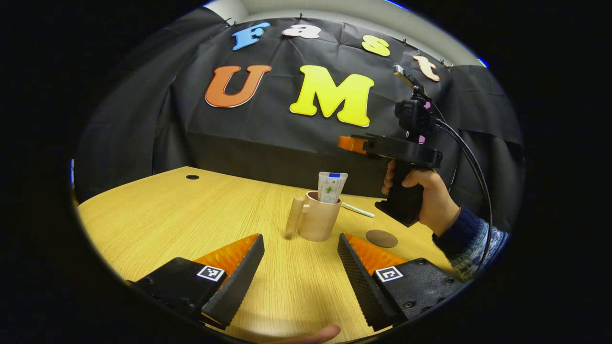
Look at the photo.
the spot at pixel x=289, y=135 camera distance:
53.6 cm
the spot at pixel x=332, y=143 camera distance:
55.1 cm
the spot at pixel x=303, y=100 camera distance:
51.9 cm
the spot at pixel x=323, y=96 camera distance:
51.7 cm
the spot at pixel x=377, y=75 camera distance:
51.0 cm
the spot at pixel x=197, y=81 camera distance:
43.9 cm
